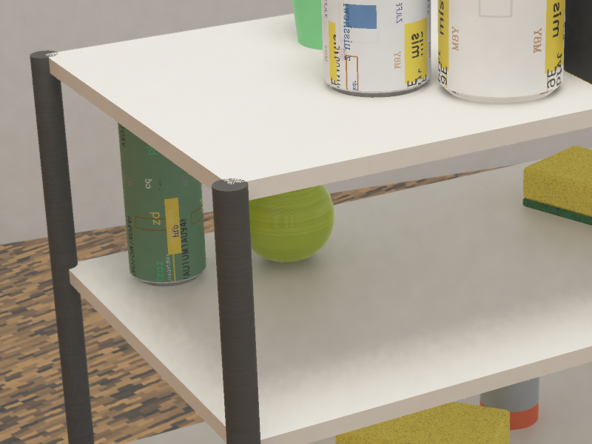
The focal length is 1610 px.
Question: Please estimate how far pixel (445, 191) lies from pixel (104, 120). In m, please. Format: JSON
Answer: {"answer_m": 3.57}

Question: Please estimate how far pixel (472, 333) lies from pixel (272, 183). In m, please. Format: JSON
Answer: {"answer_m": 0.23}

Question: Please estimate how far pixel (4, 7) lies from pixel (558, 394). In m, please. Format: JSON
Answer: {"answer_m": 3.51}

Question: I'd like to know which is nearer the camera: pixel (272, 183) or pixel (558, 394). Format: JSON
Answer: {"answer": "pixel (272, 183)"}

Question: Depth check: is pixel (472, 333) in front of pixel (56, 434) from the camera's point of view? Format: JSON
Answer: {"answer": true}

